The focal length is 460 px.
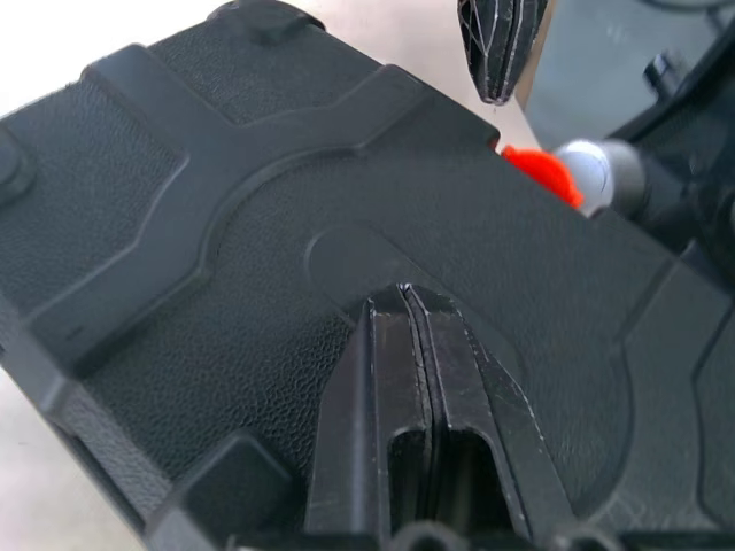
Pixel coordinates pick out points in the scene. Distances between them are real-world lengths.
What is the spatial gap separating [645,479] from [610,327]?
34mm

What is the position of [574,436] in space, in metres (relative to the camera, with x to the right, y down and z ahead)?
(0.043, 0.034, 0.095)

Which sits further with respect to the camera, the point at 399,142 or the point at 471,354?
the point at 399,142

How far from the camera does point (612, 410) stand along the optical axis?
0.10 meters

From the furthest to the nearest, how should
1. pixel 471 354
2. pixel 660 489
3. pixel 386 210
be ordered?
1. pixel 386 210
2. pixel 660 489
3. pixel 471 354

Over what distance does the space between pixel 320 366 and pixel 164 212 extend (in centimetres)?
5.5

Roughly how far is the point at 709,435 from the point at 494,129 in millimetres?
97

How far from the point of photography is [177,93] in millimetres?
136

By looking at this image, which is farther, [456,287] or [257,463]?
[456,287]

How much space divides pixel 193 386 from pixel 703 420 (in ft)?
0.37

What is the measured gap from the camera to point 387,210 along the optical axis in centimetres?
12.0

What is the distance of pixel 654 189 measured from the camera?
39.3cm

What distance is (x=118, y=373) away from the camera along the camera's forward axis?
3.68 inches

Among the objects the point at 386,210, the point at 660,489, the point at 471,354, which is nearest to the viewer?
the point at 471,354

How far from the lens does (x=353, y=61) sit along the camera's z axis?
0.15 meters

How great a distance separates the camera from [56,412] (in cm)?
9.5

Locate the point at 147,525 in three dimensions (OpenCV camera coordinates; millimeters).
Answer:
(-41, 47, 85)

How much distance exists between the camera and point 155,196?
0.374 ft

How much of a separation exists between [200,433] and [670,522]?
0.09 meters

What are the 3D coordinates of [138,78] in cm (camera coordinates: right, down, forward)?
(-6.9, -5.9, 13.7)

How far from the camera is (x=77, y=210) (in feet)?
0.36
